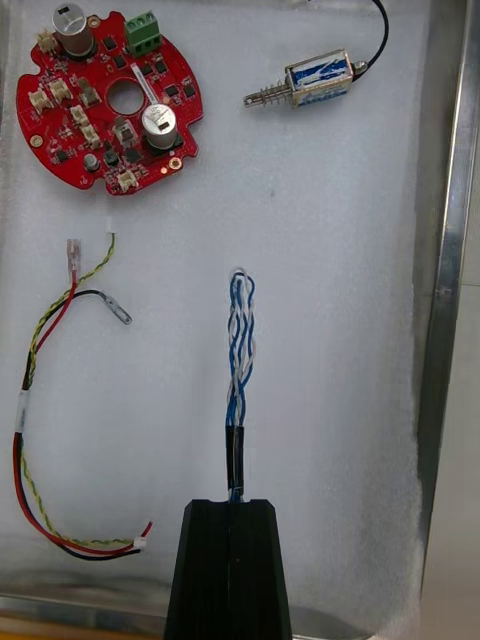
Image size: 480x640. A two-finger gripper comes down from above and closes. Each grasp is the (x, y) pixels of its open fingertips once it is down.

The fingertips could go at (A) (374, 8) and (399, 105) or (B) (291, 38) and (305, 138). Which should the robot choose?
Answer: B

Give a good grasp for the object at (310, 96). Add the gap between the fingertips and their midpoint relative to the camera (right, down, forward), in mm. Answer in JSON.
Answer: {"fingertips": [[285, 55], [305, 126]], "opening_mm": 38, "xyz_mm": [33, -117, 200]}

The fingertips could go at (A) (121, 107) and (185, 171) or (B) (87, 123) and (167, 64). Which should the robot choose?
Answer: A

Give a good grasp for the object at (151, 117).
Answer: [[122, 137], [198, 129]]

